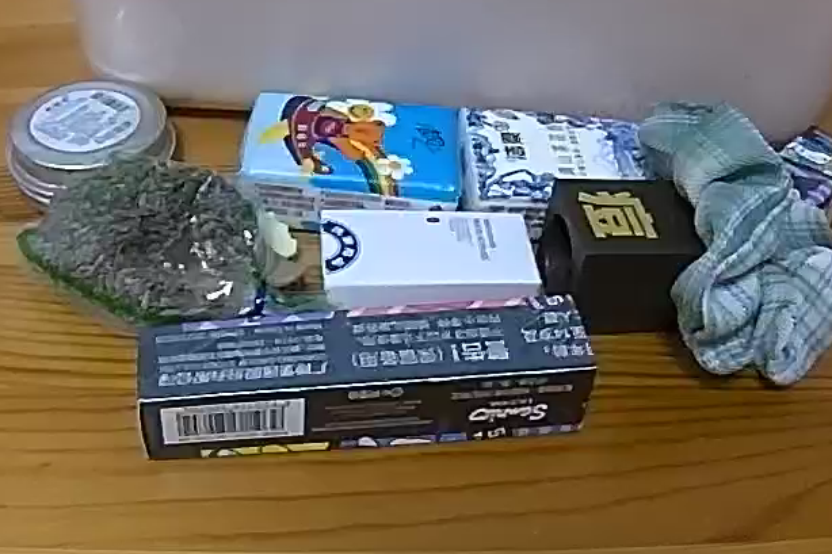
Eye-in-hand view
**If the camera pans left, does the round tin located at <88, 133> leave the frame earlier or later than whatever is at the centre right now?**
later

**If this photo were mirrored top-to-bottom, would the blue tissue pack appear on the left or right of the black cube located at <617, 258>?**
left

**Suppose a calibration error shifted a marker from the blue tissue pack to the black cube located at <617, 258>. In which direction is the shift, right or left?**
right

**To push the green checked cloth located at <752, 251> off the farther of the photo's left and right edges, which side of it do I poke, left or right?**
right

